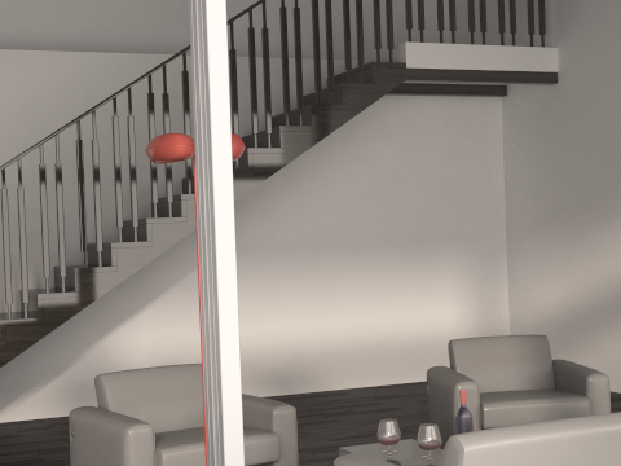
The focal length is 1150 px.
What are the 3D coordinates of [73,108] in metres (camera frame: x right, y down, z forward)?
(-1.95, -1.03, 9.62)

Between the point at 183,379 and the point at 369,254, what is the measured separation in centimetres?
440

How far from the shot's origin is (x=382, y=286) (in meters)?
10.6

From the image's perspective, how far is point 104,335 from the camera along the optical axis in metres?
9.67

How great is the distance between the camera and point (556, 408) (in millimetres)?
6532

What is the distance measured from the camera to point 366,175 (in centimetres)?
1055

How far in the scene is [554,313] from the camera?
33.8ft

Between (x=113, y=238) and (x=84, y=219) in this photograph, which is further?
(x=113, y=238)

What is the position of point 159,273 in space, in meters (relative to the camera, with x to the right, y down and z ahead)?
(-1.28, 0.35, 9.85)

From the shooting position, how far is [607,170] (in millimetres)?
9493

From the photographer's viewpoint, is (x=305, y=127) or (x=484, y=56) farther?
(x=484, y=56)

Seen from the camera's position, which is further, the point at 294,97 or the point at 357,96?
the point at 294,97

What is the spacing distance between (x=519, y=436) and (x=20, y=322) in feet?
17.6

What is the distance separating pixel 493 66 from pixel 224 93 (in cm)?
717

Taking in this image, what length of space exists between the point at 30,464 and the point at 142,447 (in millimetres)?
2279

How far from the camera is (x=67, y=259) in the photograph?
9.58 m

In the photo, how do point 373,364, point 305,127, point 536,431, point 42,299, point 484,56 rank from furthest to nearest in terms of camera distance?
point 373,364
point 484,56
point 305,127
point 42,299
point 536,431

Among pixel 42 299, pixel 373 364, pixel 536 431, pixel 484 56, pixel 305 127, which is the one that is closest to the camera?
pixel 536 431

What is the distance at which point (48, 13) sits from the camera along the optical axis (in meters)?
10.6

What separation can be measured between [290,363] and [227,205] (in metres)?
7.31

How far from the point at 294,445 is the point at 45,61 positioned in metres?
4.83

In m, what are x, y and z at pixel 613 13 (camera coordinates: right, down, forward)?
(2.50, -1.80, 9.34)

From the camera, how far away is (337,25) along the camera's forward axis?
11.6 m
